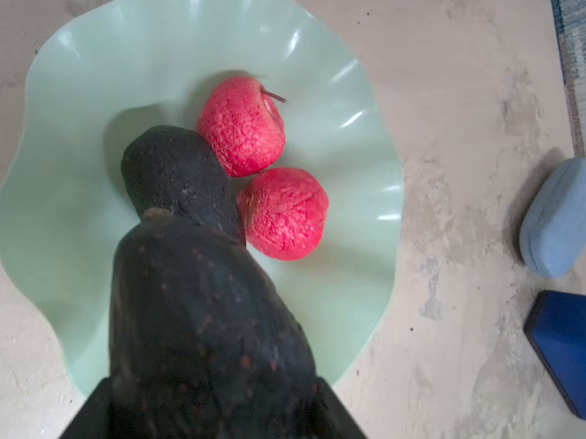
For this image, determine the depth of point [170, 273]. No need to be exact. 3 in
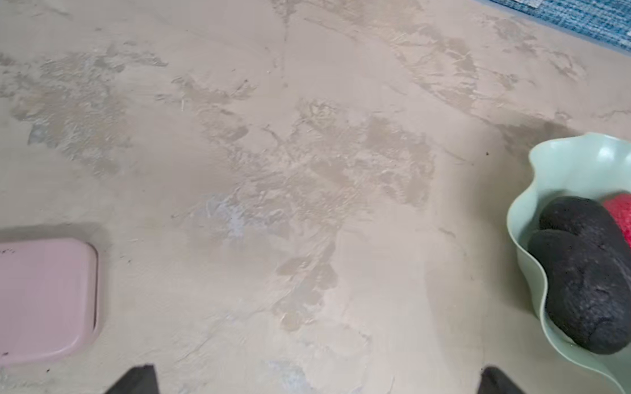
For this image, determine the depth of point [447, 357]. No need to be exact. 12 in
